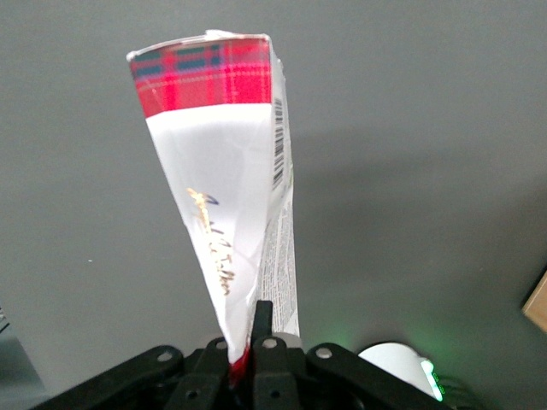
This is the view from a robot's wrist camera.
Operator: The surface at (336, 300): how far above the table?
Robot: About 0.0cm.
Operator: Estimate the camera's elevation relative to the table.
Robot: About 50.2cm.
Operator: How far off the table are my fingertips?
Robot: About 36.8cm.
